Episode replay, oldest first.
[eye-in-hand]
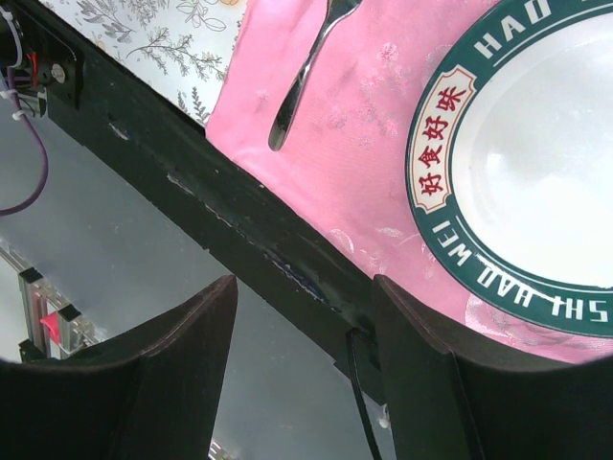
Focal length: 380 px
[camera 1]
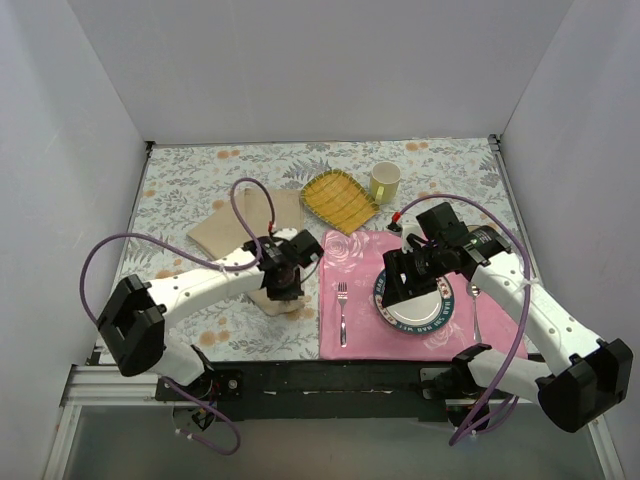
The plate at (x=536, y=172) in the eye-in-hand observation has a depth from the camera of 21.7 centimeters.
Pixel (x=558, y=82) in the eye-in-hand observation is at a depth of 19.3 centimeters.
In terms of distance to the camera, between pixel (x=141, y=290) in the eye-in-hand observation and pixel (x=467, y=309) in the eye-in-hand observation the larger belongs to pixel (x=141, y=290) in the eye-in-hand observation.
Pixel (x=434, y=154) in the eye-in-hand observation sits 23.1 centimeters from the camera.
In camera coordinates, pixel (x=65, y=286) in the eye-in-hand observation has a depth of 66.9 centimeters.
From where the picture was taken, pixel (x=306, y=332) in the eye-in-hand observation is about 39.1 centimeters away.
